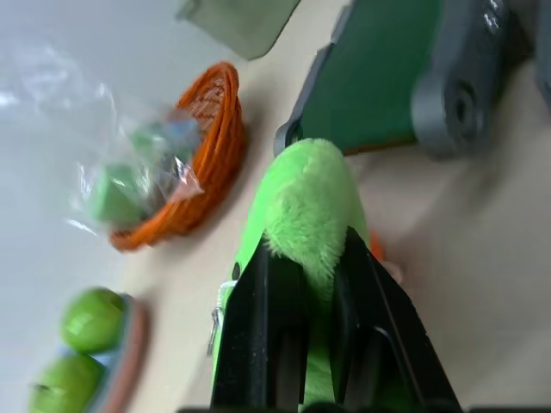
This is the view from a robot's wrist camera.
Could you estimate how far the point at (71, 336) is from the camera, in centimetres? The camera sees the point at (71, 336) at a depth of 35.2 centimeters.
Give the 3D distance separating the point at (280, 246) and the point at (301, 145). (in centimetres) The point at (301, 145) lies at a distance from the point at (280, 246) of about 3.4 centimeters.
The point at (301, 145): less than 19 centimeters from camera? Yes.
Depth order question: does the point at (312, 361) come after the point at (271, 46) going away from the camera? No.
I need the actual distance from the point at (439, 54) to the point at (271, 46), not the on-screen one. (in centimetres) Measured in 3D, the distance from the point at (439, 54) to the point at (271, 46) is 48.7 centimeters.
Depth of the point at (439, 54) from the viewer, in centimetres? The point at (439, 54) lies at roughly 14.0 centimeters from the camera.
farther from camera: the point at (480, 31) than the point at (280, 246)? Yes.
